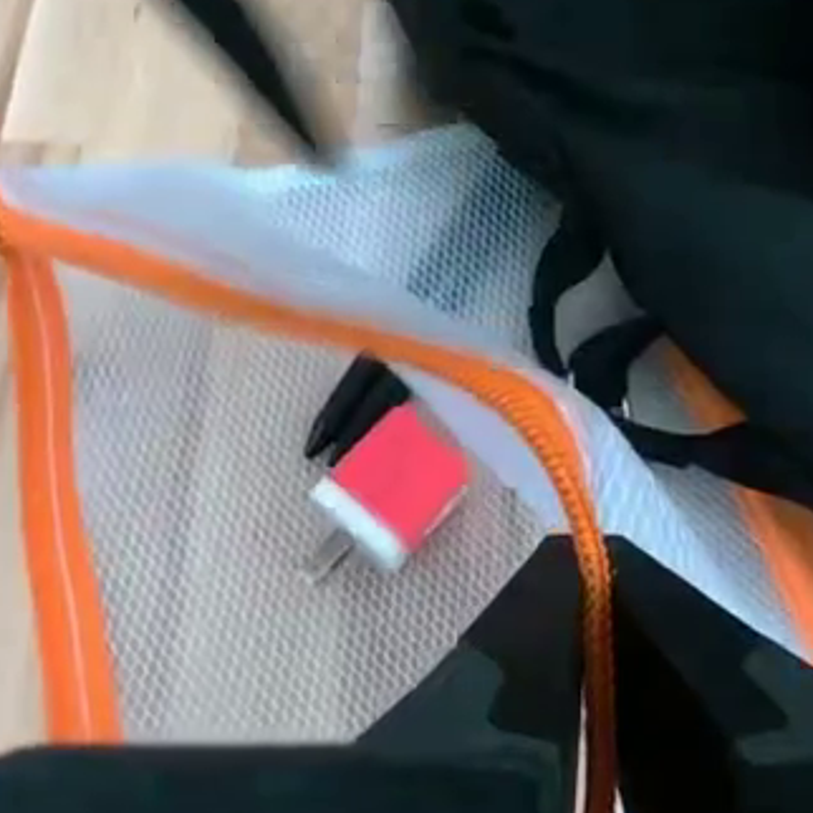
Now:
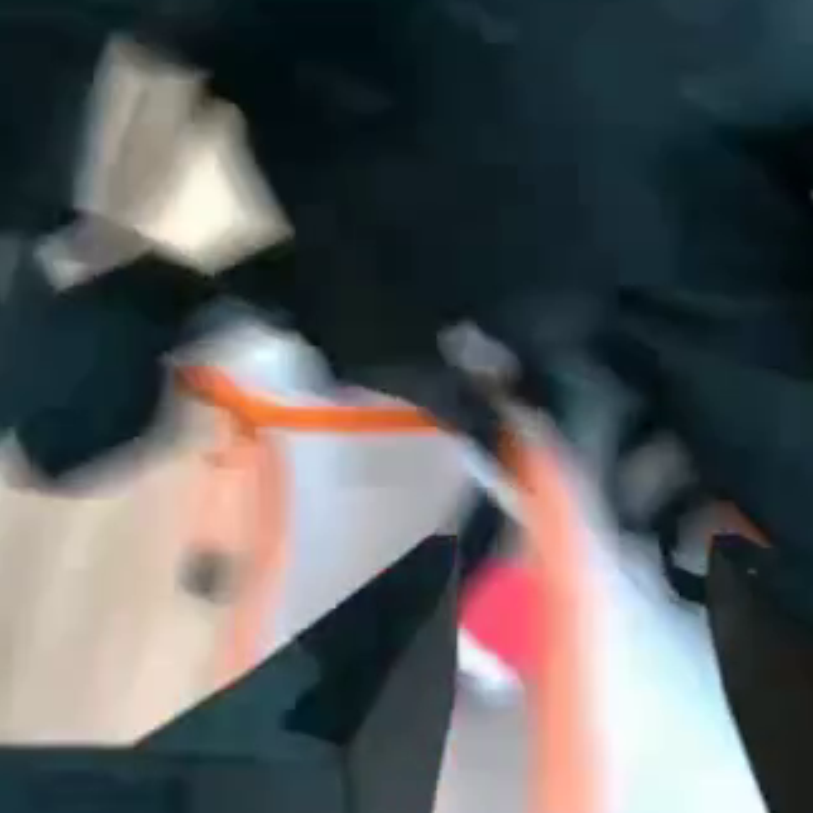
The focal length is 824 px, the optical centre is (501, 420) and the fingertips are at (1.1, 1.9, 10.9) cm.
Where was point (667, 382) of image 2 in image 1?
[595, 187]
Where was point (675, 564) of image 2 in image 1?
[628, 418]
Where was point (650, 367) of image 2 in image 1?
[569, 166]
